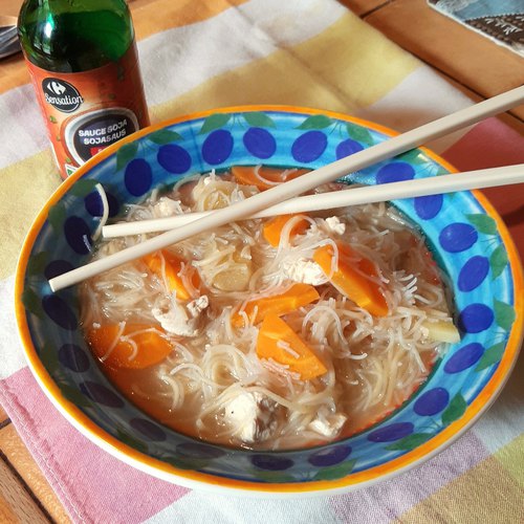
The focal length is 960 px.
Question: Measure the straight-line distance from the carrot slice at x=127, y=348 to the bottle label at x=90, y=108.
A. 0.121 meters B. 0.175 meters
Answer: A

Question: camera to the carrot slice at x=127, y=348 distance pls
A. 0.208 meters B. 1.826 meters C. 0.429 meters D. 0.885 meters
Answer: C

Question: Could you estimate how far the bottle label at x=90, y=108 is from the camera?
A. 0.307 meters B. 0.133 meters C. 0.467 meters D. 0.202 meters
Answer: C

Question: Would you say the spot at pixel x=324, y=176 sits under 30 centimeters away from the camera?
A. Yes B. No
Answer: B

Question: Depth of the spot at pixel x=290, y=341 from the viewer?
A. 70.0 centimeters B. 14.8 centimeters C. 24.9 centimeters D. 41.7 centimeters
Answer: D

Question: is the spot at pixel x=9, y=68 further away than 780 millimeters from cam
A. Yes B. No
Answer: B

